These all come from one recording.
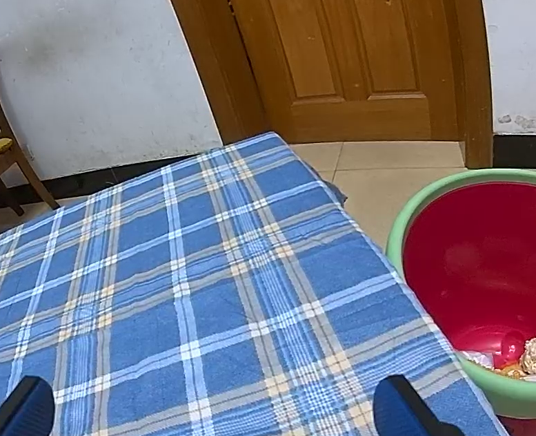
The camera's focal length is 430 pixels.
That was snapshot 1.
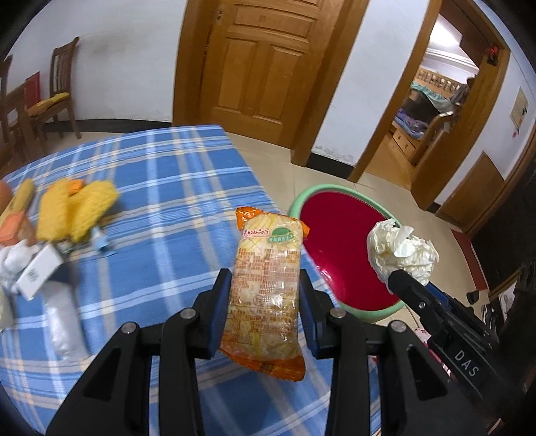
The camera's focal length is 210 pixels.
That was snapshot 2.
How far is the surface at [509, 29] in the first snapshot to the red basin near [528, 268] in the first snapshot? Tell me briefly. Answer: Just about 39.2 in.
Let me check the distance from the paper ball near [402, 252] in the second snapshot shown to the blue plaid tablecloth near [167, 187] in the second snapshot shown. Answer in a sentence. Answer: It's about 10.4 in.
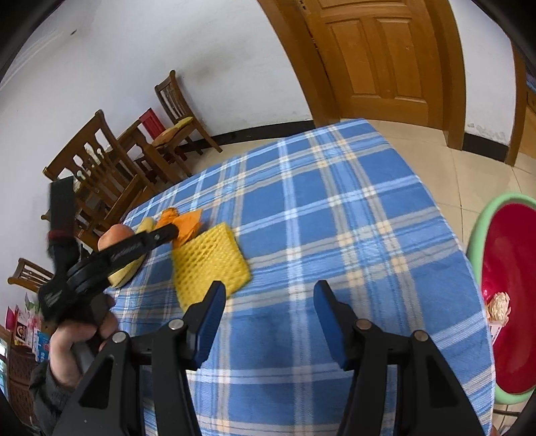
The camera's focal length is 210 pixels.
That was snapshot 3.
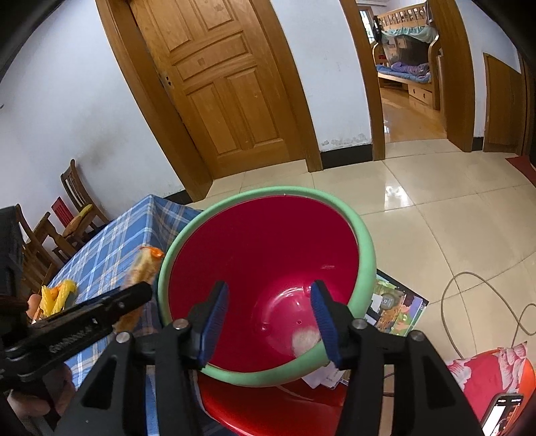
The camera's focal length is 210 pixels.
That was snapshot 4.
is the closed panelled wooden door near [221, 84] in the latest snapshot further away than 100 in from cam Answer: No
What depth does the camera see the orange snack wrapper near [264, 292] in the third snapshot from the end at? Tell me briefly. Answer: 4.0 in or so.
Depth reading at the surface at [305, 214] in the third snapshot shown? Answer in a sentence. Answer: Its depth is about 8.0 in.
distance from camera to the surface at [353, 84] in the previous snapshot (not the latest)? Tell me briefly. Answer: Close to 39.8 in.
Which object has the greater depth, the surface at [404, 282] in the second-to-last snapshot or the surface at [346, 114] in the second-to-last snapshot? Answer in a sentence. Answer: The farther one is the surface at [346, 114] in the second-to-last snapshot.
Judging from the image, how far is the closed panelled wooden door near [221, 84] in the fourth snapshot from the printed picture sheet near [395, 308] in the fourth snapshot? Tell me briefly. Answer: Roughly 57.9 in.
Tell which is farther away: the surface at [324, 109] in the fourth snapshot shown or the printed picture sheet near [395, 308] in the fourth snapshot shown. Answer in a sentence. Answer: The surface at [324, 109] in the fourth snapshot shown is farther.
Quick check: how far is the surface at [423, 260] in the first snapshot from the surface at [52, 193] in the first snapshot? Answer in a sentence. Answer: I get 81.2 in.
